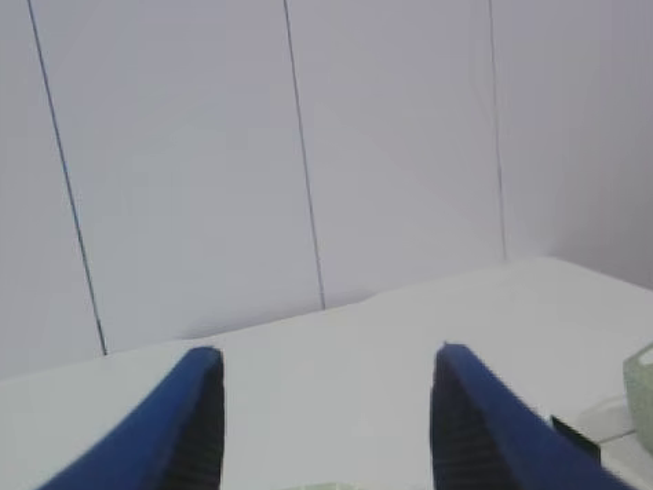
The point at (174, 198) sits 114.4 centimetres from the camera.
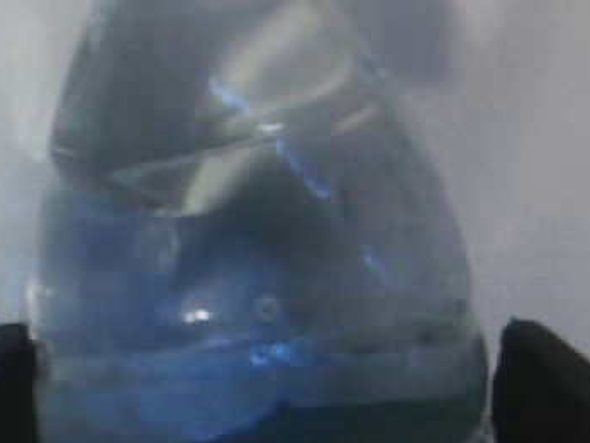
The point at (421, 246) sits 14.3 centimetres from the camera.
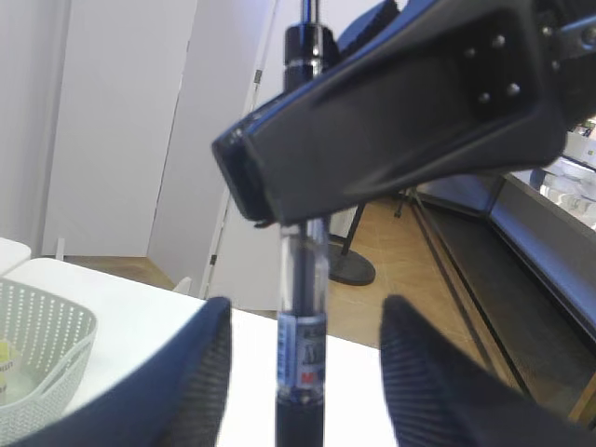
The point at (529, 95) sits 10.3 centimetres from the camera.
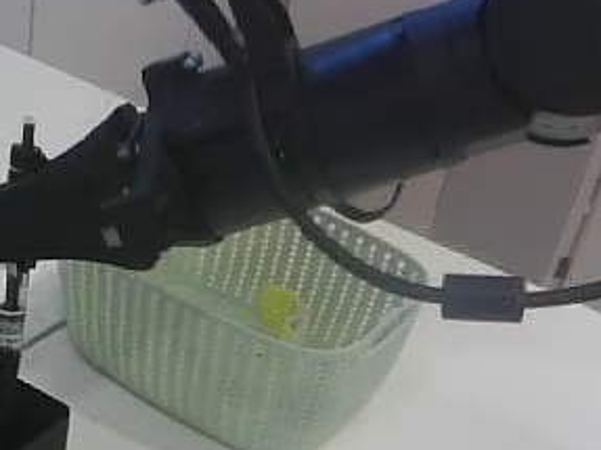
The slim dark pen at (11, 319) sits 45.0 centimetres from the camera.
